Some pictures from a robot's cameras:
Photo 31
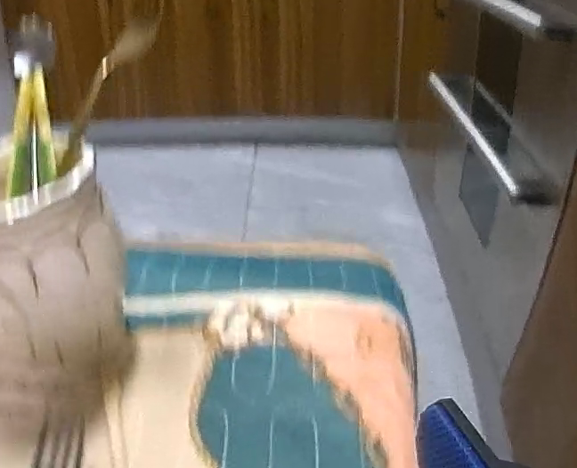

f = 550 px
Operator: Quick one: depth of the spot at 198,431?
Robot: 22.4 centimetres
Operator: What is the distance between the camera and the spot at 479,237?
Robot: 89.4 centimetres
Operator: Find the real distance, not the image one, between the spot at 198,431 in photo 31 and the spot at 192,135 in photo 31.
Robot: 153.7 centimetres
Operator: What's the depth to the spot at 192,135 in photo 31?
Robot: 168.6 centimetres
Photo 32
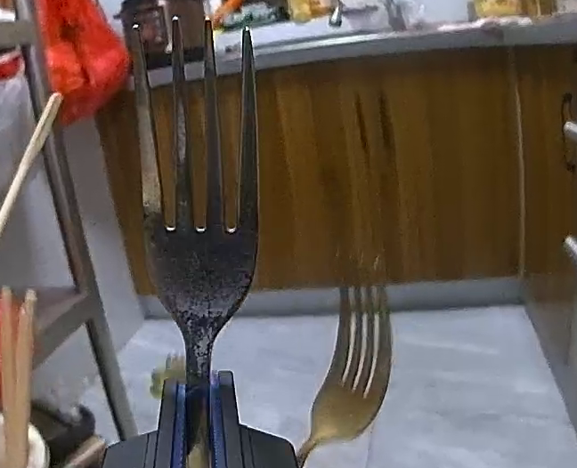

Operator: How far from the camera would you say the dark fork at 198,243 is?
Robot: 12.5 centimetres
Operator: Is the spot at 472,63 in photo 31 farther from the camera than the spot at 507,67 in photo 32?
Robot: no
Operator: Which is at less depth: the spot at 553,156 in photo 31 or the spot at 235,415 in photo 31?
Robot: the spot at 235,415 in photo 31
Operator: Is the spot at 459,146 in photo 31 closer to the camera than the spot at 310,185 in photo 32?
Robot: yes
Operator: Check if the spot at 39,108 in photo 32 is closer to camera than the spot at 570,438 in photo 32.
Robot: yes
